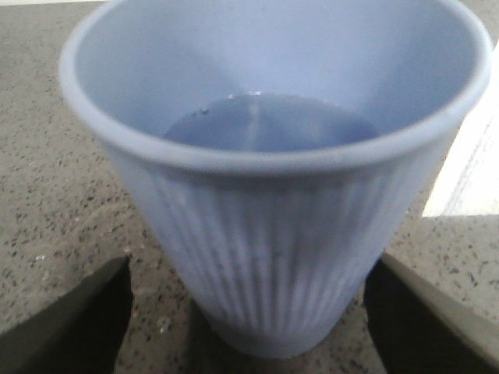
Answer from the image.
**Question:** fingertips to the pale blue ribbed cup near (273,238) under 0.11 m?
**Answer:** Yes.

